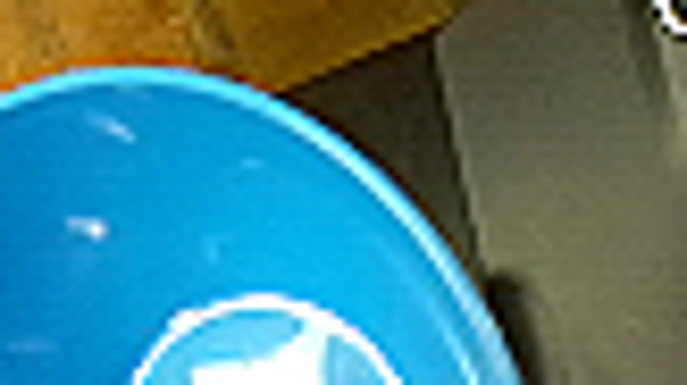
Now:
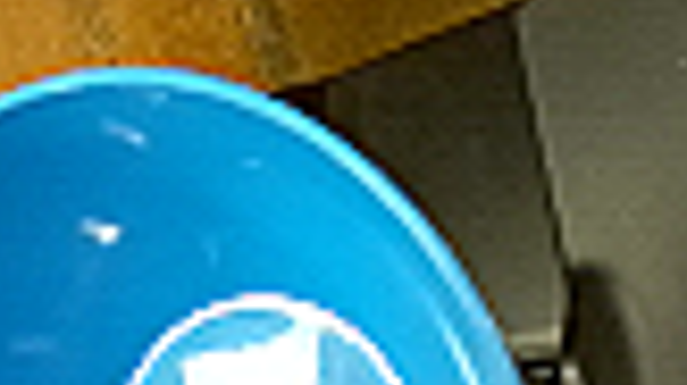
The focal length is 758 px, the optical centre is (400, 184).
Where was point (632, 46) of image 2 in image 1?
[537, 69]
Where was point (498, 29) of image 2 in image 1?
[419, 52]
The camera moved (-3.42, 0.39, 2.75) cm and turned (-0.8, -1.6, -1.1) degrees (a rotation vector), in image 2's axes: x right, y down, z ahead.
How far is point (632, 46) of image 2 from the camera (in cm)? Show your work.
In image 1: (537, 69)
Lens distortion: small
With the camera's turn undone = (537, 69) rotated by (0.8, 1.6, 1.1) degrees = (562, 60)
Parallax in x = 562 - 632 = -70 px
Pixels from centre = 562 - 400 = 162 px
Depth = (focal length · move right - pixels from centre · move ahead) / parallax = (758 · (-3.42) - 162 · 2.75) / (-70) = (-2592.36 - 445.5) / (-70) = -3037.86 / (-70) = 43.4 cm
